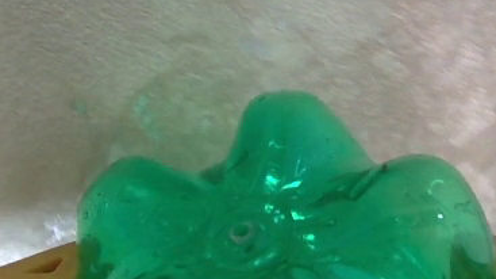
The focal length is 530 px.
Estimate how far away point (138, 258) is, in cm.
6.6
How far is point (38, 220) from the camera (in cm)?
10.1
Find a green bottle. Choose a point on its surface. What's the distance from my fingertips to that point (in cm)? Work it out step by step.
Where the fingertips would meet: pixel (280, 262), depth: about 9.4 cm
Green bottle: pixel (303, 268), depth: about 6.1 cm
Forward = object depth - fingertip depth = 6.1 - 9.4 = -3.3 cm
Right of the fingertips: about 0.2 cm
Down from the fingertips: about -1.1 cm
Distance = sqrt(forward^2 + right^2 + down^2) = sqrt((-3.3)^2 + 0.2^2 + (-1.1)^2) = 3.5 cm
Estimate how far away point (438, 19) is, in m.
0.130
